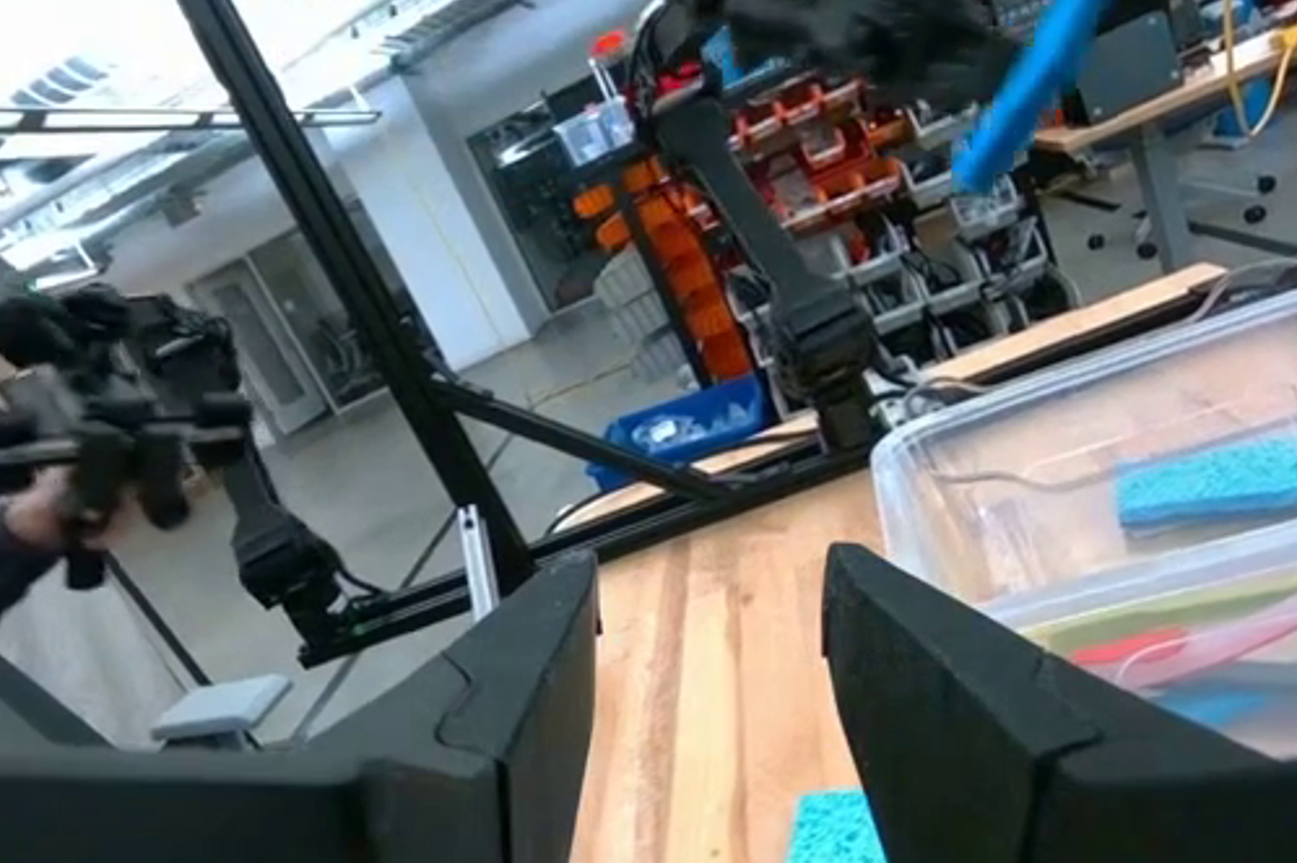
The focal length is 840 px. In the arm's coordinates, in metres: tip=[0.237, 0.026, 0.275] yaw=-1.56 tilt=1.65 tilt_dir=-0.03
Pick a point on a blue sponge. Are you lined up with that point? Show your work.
Blue sponge: at (1256, 479)
Spot straight below the gripper: below the picture
Gap right in the picture ≈ 0.240 m
Gap up in the picture ≈ 0.294 m
Picture right, in the arm's axes = (cos(yaw), sin(yaw)) = (cos(-1.56), sin(-1.56)) = (0.011, -1.000)
Picture up, in the arm's axes = (-sin(yaw), cos(yaw)) = (1.000, 0.011)
Move = gap right · picture right + gap up · picture up = 0.240 · (0.011, -1.000) + 0.294 · (1.000, 0.011) = (0.297, -0.237) m
Goal = tip + move = (0.237, 0.026) + (0.297, -0.237) = (0.534, -0.211) m
Distance to move = √(0.297² + (-0.237)²) = 0.380 m
Lined up (within 0.02 m)? 0.380 ≥ 0.02, so no
